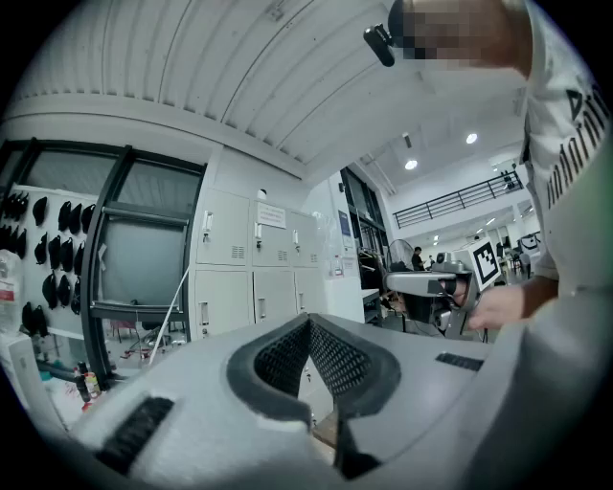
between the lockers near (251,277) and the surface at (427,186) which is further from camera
the surface at (427,186)

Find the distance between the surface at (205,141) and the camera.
111 centimeters

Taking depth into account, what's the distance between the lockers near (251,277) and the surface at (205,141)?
147 centimeters

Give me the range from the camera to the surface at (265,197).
98 centimeters

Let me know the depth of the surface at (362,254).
252 centimeters

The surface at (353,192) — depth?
414 centimeters

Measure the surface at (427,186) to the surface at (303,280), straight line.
691 centimeters

